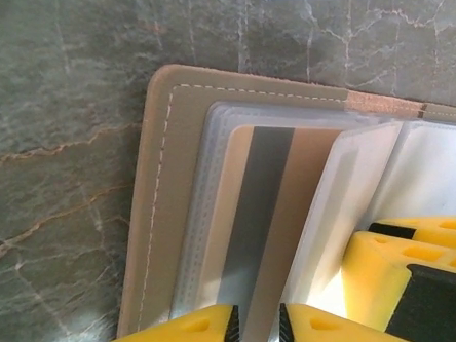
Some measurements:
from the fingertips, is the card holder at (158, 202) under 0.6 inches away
No
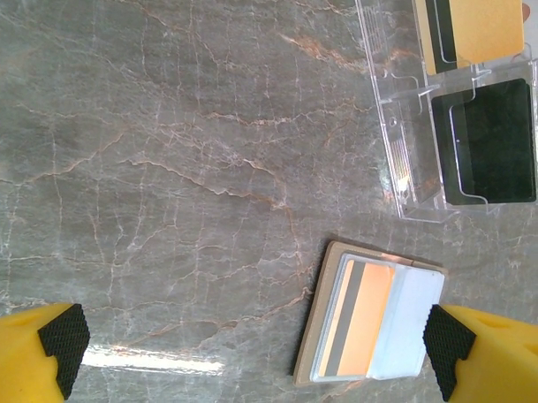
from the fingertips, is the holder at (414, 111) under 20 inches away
Yes
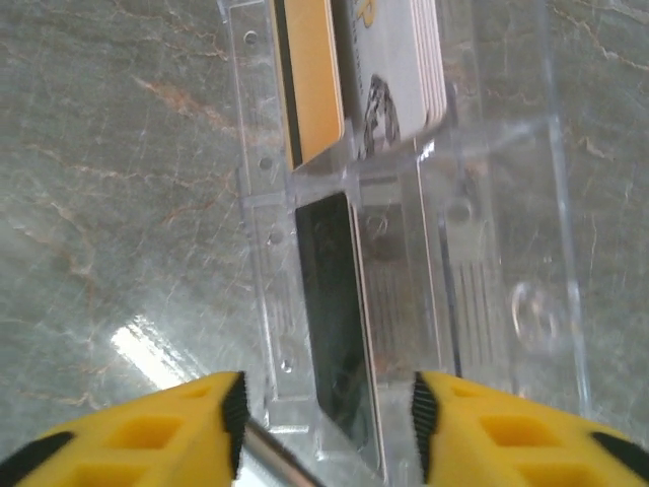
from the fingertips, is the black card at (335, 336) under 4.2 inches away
Yes
